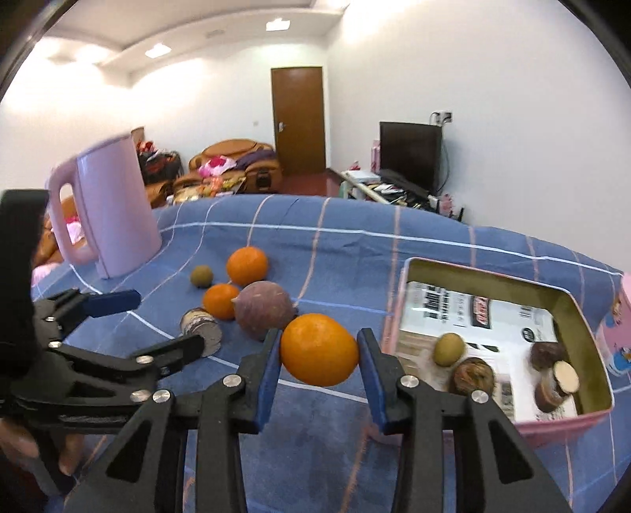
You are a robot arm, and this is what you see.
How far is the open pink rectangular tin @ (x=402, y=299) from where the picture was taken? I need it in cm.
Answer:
I'd estimate 16.5 centimetres.
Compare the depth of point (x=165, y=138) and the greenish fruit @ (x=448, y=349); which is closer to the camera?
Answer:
The greenish fruit @ (x=448, y=349) is in front.
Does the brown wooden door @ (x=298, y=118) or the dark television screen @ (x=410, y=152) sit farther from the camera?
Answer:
It's the brown wooden door.
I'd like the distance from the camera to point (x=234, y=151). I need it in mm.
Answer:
3224 millimetres or so.
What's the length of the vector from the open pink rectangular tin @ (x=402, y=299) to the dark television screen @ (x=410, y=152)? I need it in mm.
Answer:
Close to 1620 millimetres.
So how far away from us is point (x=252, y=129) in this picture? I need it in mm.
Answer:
Depth: 3498 millimetres.
